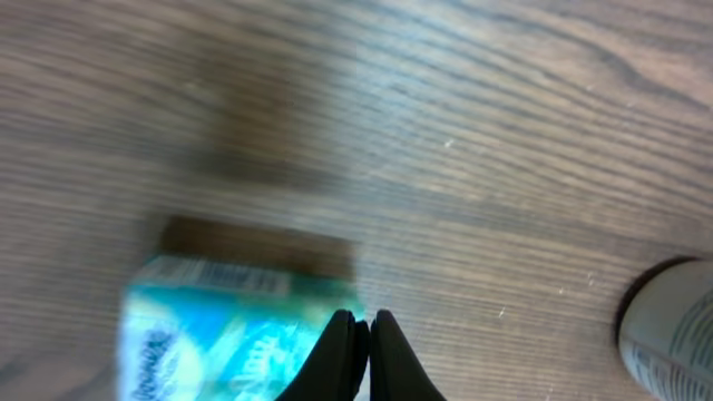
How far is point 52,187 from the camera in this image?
0.119m

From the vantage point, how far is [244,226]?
13.2 cm

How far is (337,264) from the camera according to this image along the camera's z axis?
0.141 m

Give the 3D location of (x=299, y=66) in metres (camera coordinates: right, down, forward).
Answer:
(-0.019, -0.045, 0.121)

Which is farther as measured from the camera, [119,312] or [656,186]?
[656,186]

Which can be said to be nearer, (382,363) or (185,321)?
(382,363)

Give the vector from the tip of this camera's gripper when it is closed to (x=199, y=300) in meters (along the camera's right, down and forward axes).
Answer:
(-0.047, -0.003, 0.015)

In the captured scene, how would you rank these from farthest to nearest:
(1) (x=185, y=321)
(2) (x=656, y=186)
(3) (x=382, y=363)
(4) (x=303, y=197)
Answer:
(2) (x=656, y=186) > (4) (x=303, y=197) > (1) (x=185, y=321) > (3) (x=382, y=363)

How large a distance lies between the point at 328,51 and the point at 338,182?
45 millimetres

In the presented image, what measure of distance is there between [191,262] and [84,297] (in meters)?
0.042

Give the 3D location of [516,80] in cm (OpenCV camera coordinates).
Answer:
(5.9, -4.5, 13.3)

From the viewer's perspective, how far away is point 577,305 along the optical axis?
0.535ft

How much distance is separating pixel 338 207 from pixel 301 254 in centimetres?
2.3

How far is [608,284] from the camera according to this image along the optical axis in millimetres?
163

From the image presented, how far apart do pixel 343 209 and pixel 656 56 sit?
0.135 m

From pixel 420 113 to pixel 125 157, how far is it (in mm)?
102

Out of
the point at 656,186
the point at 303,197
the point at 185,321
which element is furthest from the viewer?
the point at 656,186

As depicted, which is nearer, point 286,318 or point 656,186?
point 286,318

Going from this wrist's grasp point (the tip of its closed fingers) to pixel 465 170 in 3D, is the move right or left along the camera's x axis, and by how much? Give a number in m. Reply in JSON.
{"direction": "right", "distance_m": 0.042}

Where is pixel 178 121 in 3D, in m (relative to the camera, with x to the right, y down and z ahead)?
(-0.059, -0.026, 0.120)

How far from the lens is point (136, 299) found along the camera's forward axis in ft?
0.353

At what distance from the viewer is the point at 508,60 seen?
0.131 metres

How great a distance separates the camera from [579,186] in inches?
5.82

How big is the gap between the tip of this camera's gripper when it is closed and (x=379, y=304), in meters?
0.054

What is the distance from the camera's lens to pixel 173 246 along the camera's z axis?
0.426 ft

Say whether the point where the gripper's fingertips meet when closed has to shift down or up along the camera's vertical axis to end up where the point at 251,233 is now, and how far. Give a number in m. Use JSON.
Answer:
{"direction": "up", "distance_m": 0.022}

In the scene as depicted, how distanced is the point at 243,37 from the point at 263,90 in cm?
1.7
